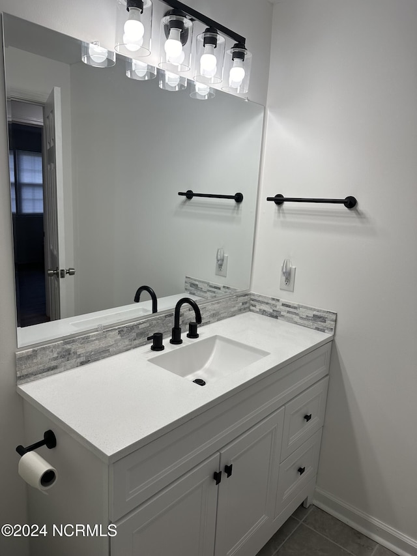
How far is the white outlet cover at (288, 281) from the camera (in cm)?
210.0
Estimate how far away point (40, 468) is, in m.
1.069
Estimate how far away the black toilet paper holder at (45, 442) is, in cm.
120.1
